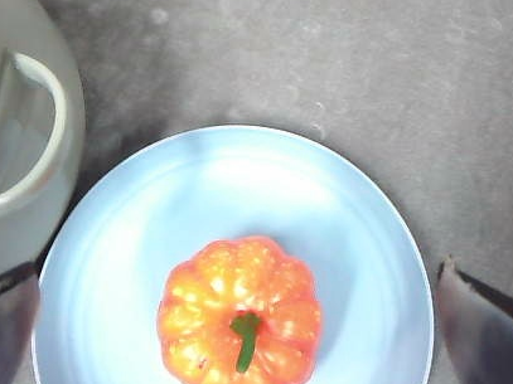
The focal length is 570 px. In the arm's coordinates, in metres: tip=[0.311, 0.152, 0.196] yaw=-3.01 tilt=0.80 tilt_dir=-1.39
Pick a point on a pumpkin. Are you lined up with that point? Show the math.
Pumpkin: at (241, 319)
Where the gripper would land if lowered vertically: (251, 344)
Error right in the picture ≈ -0.004 m
Error up in the picture ≈ 0.011 m
Picture right, in the arm's axes = (cos(yaw), sin(yaw)) = (cos(-3.01), sin(-3.01)) = (-0.991, -0.131)
Picture up, in the arm's axes = (-sin(yaw), cos(yaw)) = (0.131, -0.991)
Move = error right × picture right + error up × picture up = -0.004 × (-0.991, -0.131) + 0.011 × (0.131, -0.991) = (0.005, -0.010) m
Goal = tip + move = (0.311, 0.152) + (0.005, -0.010) = (0.316, 0.142) m
Distance to move = √(0.005² + (-0.010)²) = 0.011 m
Lined up (within 0.02 m)? 0.011 < 0.02, so yes
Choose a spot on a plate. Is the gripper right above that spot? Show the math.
Plate: at (356, 233)
Where the gripper would land if lowered vertically: (251, 344)
Error right in the picture ≈ 0.057 m
Error up in the picture ≈ 0.065 m
Picture right, in the arm's axes = (cos(yaw), sin(yaw)) = (cos(-3.01), sin(-3.01)) = (-0.991, -0.131)
Picture up, in the arm's axes = (-sin(yaw), cos(yaw)) = (0.131, -0.991)
Move = error right × picture right + error up × picture up = 0.057 × (-0.991, -0.131) + 0.065 × (0.131, -0.991) = (-0.048, -0.072) m
Goal = tip + move = (0.311, 0.152) + (-0.048, -0.072) = (0.263, 0.080) m
Distance to move = √((-0.048)² + (-0.072)²) = 0.087 m
Lined up (within 0.02 m)? 0.087 ≥ 0.02, so no
